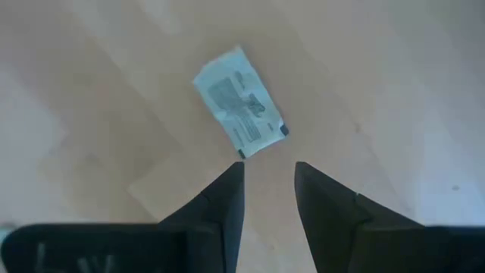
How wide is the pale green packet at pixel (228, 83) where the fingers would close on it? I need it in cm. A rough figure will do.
3
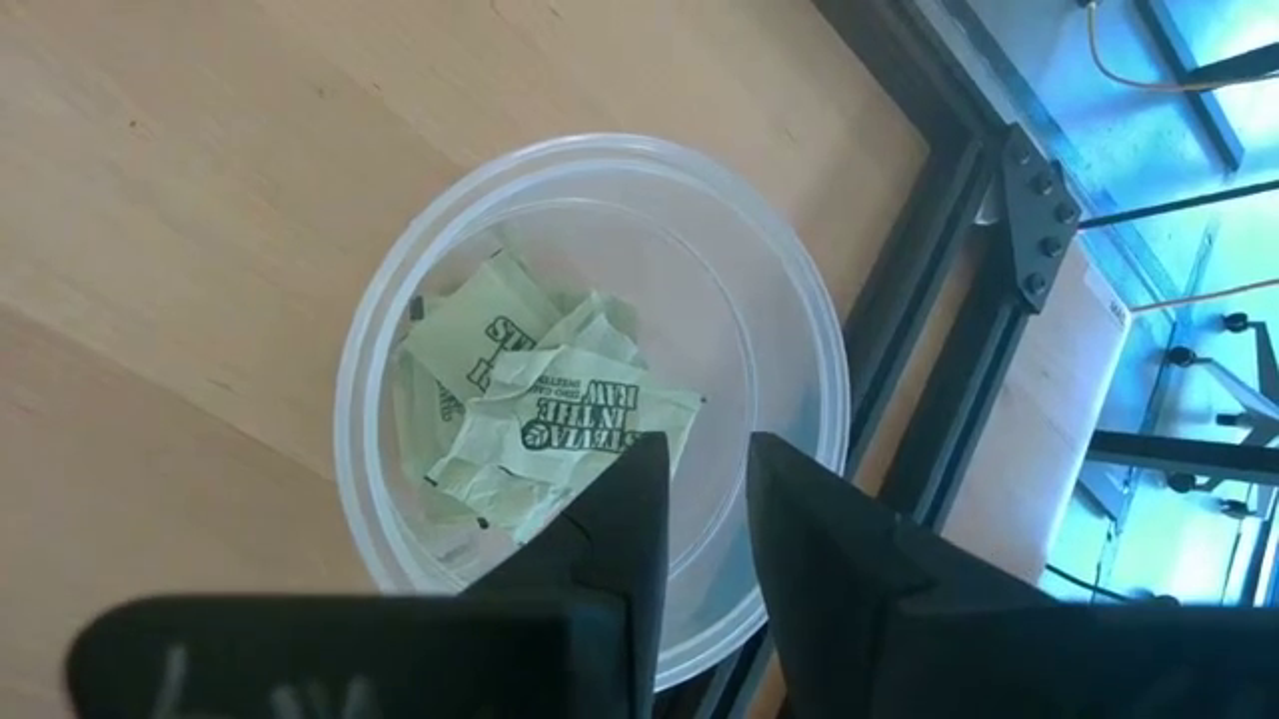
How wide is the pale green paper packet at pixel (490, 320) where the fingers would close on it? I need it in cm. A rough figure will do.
2
